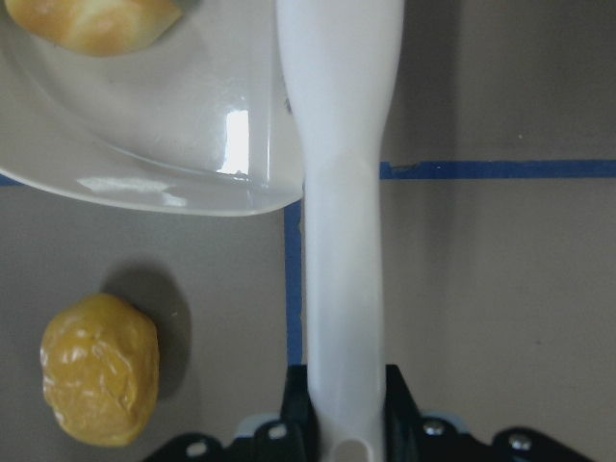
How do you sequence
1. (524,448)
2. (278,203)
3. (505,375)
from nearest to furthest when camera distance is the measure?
(524,448), (278,203), (505,375)

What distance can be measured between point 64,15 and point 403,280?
0.713 ft

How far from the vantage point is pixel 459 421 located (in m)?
0.296

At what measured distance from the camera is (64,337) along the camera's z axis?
22.9cm

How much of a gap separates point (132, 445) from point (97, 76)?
0.245 metres

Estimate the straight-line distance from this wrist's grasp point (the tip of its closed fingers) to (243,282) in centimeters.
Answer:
12.6

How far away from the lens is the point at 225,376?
29.2 centimetres

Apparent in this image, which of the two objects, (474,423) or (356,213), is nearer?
(356,213)

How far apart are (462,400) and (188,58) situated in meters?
0.266

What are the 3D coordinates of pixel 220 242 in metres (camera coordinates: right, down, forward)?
(-0.055, 0.008, 0.263)

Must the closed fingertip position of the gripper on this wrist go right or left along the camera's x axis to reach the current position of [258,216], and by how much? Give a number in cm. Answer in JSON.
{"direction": "left", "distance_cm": 4.3}

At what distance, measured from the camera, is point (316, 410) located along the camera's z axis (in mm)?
128

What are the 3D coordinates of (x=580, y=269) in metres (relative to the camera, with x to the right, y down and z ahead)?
(0.158, 0.025, 0.262)

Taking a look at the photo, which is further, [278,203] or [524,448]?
[278,203]

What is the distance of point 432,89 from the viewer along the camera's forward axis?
0.234 metres

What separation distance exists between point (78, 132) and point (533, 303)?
281mm

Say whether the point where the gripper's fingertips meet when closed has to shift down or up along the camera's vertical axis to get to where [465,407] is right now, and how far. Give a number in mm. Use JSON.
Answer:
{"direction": "down", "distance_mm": 59}

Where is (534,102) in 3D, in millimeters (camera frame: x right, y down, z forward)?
(117, -66, 234)

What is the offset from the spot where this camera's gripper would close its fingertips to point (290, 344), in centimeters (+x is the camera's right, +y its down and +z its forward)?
(-2.6, 1.4, 12.3)

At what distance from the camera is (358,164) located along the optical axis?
0.129 m

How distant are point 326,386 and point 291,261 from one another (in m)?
0.142

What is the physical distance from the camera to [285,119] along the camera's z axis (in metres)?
0.235

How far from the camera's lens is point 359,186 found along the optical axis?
129mm

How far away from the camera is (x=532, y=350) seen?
27.9 centimetres

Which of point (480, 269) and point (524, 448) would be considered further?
point (480, 269)

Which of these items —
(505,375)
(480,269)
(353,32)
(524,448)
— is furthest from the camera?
(505,375)

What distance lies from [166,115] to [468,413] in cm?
26.4
